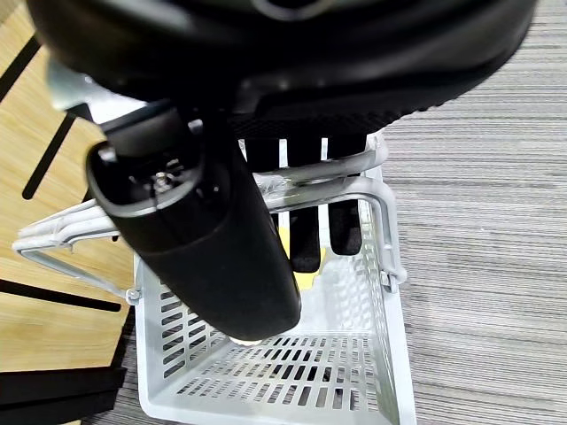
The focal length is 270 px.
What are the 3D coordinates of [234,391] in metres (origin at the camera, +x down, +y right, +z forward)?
(0.193, -0.055, 0.303)

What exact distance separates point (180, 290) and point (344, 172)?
0.222ft

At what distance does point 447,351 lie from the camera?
0.511 metres

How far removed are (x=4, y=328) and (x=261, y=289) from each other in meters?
0.532

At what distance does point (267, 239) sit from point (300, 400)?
27.0 centimetres

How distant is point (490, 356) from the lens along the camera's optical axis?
49.3cm

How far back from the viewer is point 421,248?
0.593 meters

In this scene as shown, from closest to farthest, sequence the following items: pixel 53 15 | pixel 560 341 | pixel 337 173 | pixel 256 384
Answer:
1. pixel 53 15
2. pixel 337 173
3. pixel 256 384
4. pixel 560 341

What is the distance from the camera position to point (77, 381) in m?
0.498

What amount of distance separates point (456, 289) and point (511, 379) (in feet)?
0.562

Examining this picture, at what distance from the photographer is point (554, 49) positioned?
2.450ft

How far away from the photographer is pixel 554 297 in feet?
1.663

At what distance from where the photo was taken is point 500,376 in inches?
18.83

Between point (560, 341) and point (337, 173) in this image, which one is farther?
point (560, 341)

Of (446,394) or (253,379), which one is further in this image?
(446,394)

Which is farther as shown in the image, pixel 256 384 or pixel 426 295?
pixel 426 295

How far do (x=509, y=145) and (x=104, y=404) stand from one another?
109.0 cm

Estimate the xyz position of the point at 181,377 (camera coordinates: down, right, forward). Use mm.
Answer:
(189, -123, 324)

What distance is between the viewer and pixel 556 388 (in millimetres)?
454

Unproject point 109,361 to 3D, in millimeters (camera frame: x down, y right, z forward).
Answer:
(294, -364, 561)

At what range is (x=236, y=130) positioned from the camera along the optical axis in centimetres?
6.9

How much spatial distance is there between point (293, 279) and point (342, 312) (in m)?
0.384

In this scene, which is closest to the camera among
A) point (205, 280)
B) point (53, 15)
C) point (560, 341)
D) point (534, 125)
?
point (53, 15)
